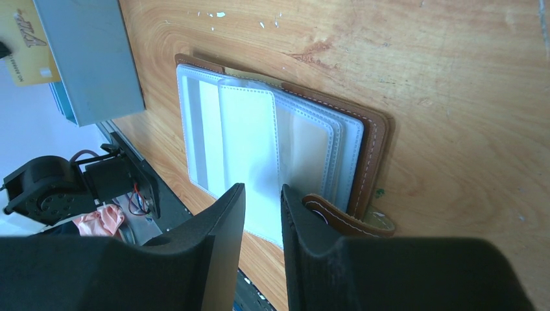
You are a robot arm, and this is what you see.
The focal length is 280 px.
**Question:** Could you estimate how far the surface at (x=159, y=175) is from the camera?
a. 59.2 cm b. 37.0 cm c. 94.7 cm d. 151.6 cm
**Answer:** b

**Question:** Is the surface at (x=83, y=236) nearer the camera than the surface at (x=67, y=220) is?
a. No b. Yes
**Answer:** b

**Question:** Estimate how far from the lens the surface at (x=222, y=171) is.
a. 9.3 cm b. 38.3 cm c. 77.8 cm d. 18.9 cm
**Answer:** d

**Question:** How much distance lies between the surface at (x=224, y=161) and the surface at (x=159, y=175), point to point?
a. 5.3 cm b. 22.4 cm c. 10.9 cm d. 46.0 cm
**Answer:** b

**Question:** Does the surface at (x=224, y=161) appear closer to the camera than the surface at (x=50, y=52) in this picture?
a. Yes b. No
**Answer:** a

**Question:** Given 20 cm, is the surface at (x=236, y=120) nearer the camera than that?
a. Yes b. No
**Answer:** a

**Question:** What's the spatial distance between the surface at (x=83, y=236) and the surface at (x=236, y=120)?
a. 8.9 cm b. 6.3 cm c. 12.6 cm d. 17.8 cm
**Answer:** c

